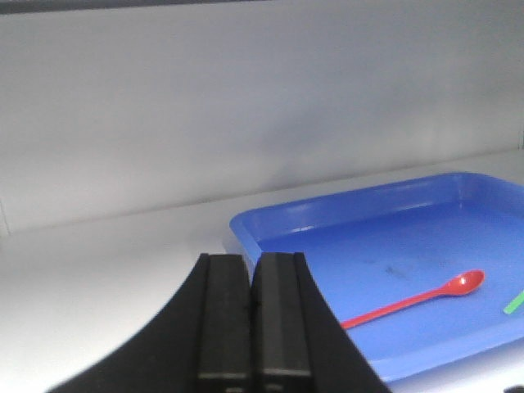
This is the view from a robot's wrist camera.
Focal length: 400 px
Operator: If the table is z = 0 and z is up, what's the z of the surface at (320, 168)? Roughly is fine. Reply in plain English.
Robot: Its height is 19 mm.
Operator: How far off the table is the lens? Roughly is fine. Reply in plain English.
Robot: It's 201 mm up.
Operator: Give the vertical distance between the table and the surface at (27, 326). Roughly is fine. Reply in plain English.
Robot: It's 0 mm up.
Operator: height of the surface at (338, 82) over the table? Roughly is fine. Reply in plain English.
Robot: It's 147 mm up.
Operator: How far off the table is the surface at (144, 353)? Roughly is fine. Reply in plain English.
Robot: Its height is 154 mm.
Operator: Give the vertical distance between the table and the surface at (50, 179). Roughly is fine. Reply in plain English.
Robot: It's 65 mm up.
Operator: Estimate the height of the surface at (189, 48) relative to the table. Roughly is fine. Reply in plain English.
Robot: Its height is 212 mm.
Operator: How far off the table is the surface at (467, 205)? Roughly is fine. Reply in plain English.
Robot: It's 0 mm up.
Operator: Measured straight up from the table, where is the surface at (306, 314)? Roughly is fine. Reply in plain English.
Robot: Its height is 149 mm.
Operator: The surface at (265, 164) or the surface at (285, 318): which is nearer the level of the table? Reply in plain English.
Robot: It's the surface at (265, 164).
